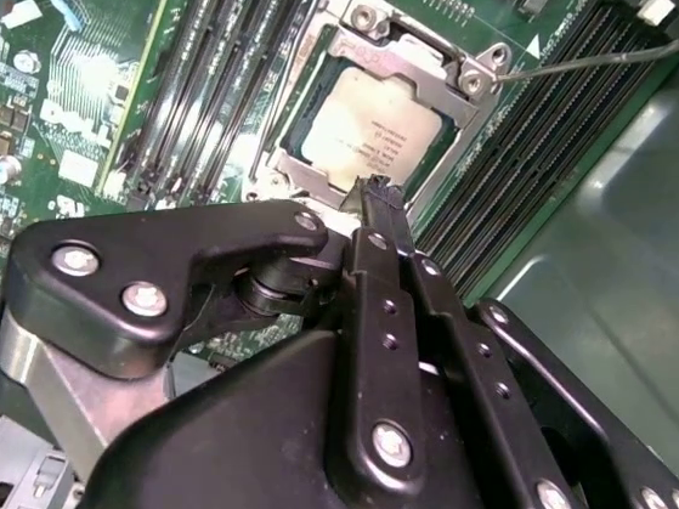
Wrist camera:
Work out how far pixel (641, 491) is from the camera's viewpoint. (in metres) Roughly 0.083 metres.
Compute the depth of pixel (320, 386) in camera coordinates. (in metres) I'd estimate 0.077 metres.
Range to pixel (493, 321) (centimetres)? It's roughly 11.8 centimetres from the lens.
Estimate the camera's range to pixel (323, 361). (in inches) Around 3.2 inches.
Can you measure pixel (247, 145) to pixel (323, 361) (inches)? That's roughly 4.9 inches.
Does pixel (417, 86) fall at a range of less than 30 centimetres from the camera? yes
